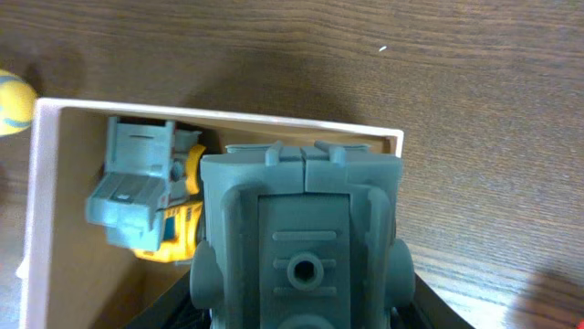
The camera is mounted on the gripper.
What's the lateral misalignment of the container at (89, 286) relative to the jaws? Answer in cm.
13.1 centimeters left
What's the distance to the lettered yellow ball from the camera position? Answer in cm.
24.7 centimeters
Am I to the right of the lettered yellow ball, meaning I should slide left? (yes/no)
yes
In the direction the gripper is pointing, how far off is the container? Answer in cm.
6.8 centimeters
